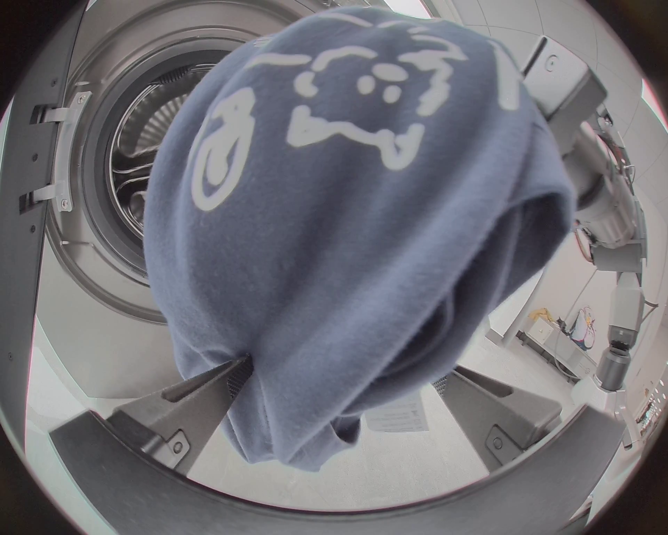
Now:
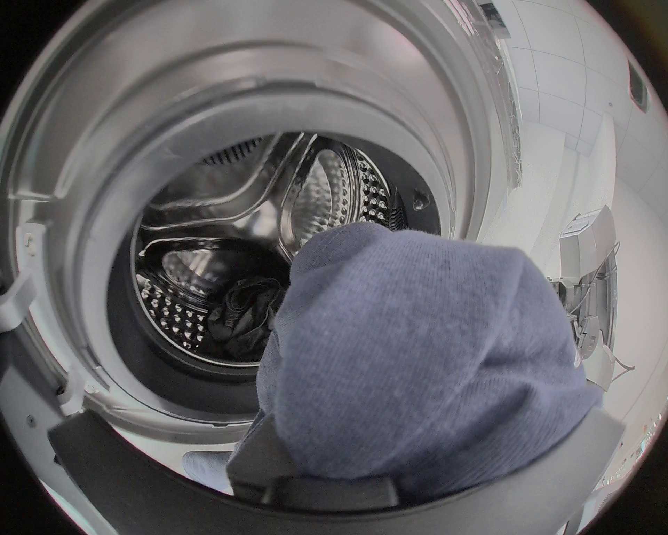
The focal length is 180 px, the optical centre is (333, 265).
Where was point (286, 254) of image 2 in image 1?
hidden
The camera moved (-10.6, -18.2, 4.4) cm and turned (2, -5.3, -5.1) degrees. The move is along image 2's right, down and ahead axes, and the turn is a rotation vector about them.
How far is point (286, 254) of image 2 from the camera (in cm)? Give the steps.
In image 1: hidden, so can't triangulate
Depth by eye ≈ 39.6 cm
